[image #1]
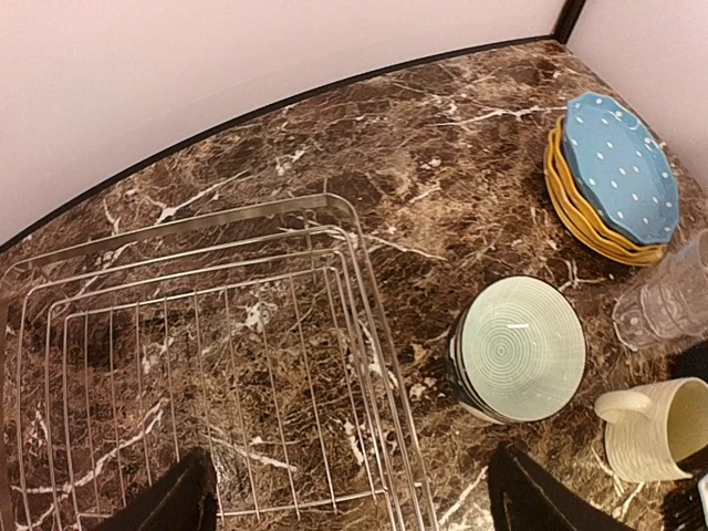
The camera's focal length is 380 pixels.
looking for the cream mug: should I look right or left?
Right
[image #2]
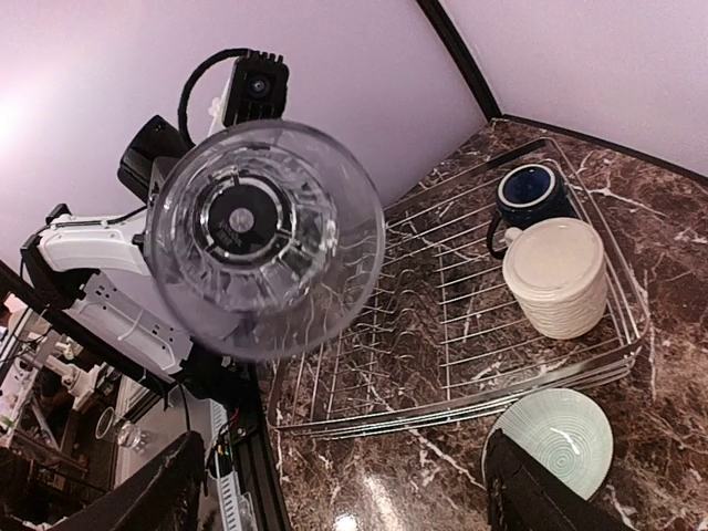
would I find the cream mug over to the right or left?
Right
